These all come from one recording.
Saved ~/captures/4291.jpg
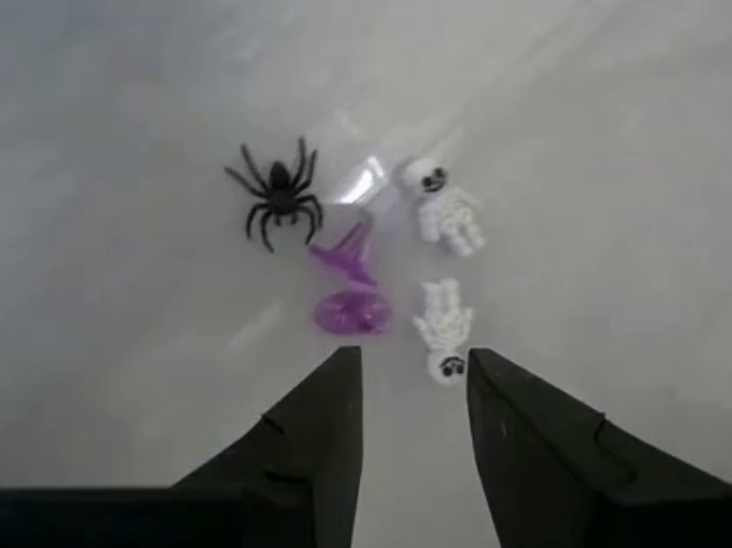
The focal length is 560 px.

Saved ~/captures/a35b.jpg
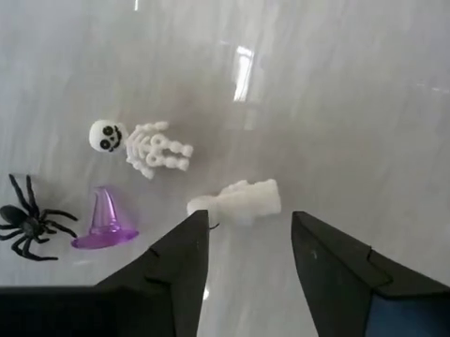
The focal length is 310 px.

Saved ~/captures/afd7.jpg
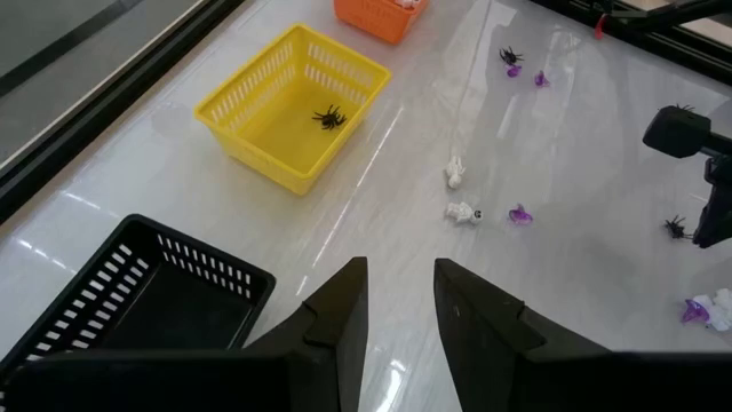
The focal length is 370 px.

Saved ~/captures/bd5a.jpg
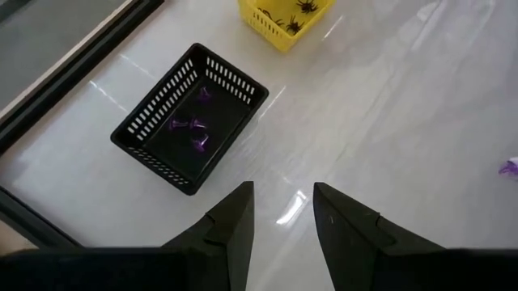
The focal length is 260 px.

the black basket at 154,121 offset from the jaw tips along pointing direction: 22.3 cm
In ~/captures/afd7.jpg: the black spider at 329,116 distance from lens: 38.3 cm
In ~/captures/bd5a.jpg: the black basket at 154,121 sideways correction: Left 14.5 cm
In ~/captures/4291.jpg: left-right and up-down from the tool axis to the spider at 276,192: Left 3.7 cm, up 2.1 cm
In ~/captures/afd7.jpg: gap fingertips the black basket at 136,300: 24.8 cm
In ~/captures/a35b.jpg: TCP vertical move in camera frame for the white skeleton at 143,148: Up
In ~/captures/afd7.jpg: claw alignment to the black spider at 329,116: Left 5.2 cm, up 1.5 cm
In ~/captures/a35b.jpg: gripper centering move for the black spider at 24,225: Left 8.3 cm, down 0.1 cm
